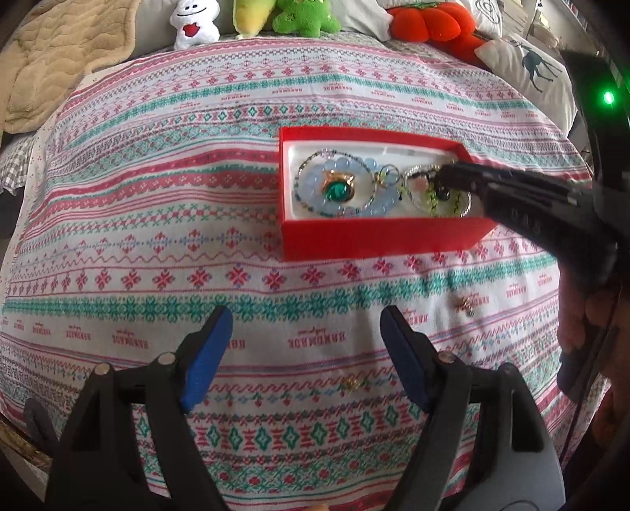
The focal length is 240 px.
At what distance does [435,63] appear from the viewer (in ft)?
1.070

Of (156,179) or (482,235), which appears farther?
(156,179)

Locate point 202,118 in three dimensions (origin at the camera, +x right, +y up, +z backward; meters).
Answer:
(-0.115, 0.146, -0.228)

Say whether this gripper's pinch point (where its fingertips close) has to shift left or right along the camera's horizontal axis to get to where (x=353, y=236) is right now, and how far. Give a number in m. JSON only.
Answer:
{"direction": "right", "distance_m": 0.032}

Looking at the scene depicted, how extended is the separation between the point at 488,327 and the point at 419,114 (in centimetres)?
29.5

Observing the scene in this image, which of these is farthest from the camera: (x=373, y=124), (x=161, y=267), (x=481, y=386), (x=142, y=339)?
(x=373, y=124)

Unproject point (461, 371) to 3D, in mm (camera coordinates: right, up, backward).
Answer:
(54, -42, -62)

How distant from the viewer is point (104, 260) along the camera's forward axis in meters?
0.147

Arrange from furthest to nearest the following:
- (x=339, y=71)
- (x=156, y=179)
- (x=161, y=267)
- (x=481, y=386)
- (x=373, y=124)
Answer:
1. (x=339, y=71)
2. (x=373, y=124)
3. (x=156, y=179)
4. (x=161, y=267)
5. (x=481, y=386)

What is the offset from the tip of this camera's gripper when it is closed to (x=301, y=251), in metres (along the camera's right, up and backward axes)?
(-0.002, 0.032, -0.038)

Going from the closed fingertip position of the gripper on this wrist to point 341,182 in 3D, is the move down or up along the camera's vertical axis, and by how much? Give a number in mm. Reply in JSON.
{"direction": "up", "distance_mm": 78}

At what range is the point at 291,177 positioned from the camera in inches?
6.64

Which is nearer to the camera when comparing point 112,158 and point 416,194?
point 416,194

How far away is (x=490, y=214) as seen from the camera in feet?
0.317

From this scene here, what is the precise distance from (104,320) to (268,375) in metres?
0.132

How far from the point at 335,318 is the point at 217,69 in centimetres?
37.7

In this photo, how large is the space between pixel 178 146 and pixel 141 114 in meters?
0.155

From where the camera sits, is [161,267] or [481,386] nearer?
[481,386]

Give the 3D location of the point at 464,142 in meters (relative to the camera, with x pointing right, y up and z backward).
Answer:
(0.226, 0.149, -0.263)

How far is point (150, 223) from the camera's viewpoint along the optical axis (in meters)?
0.171

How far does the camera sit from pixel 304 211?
15.8cm

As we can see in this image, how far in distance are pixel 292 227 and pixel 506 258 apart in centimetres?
22.4

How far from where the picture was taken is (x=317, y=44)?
1.000 feet

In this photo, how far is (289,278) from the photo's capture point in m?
0.176

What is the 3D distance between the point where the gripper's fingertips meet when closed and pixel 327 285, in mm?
46

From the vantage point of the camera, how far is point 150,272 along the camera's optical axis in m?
0.153

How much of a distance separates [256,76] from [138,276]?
30.9cm
